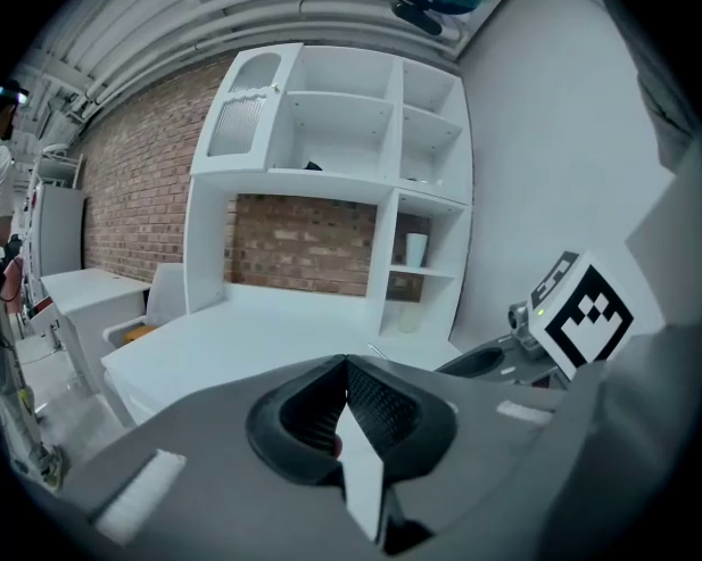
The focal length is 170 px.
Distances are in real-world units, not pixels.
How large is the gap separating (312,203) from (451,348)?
85.8 centimetres

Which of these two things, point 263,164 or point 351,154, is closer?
point 263,164

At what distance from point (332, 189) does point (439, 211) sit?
1.396ft

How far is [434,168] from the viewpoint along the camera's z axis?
0.71 meters

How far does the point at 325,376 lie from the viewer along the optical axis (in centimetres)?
8.6

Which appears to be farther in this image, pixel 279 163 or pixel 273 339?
pixel 279 163

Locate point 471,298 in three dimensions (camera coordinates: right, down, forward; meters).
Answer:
(0.699, 0.110, 0.878)

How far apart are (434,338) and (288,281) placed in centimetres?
70.5

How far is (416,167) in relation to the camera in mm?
712

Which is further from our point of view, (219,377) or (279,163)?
(279,163)

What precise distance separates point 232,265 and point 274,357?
2.088 ft

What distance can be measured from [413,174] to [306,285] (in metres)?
0.76

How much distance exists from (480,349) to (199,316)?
792mm

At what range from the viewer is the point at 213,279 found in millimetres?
642

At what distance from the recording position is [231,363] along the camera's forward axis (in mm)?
342

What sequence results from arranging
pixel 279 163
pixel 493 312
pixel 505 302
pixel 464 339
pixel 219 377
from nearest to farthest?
pixel 219 377 < pixel 279 163 < pixel 505 302 < pixel 493 312 < pixel 464 339

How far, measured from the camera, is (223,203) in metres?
0.63

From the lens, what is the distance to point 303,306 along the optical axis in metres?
0.77

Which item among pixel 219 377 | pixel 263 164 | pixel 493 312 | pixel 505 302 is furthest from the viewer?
pixel 493 312

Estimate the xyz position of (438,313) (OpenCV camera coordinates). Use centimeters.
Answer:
(35.9, 13.7, 65.7)

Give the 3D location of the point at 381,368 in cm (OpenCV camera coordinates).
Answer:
(1.7, 4.8, 8.7)

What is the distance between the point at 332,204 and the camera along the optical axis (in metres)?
0.79

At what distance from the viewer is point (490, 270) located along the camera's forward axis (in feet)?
2.49
